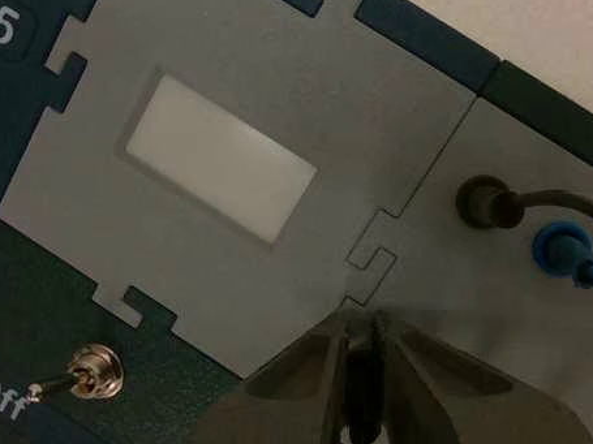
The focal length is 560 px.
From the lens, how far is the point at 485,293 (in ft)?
0.437

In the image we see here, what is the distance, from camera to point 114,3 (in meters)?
0.141

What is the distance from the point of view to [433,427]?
0.273ft

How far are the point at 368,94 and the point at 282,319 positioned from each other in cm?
6.1

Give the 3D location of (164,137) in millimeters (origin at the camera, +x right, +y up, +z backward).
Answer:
(-33, 22, -144)

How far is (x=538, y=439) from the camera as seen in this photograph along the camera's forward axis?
72mm

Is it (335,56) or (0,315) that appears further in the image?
(0,315)

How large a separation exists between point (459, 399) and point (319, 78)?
82 millimetres

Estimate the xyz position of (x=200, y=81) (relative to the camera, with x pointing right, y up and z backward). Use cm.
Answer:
(-2.4, 3.5, -14.0)

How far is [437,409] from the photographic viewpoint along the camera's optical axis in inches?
3.23

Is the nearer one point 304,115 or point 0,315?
point 304,115

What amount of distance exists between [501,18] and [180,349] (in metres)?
0.115

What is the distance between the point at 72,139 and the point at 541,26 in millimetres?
119

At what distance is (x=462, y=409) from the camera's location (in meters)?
0.081

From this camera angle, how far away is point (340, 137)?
0.135 m

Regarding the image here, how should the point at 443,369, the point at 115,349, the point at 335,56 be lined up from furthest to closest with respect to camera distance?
the point at 115,349
the point at 335,56
the point at 443,369

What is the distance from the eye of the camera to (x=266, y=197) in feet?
0.462
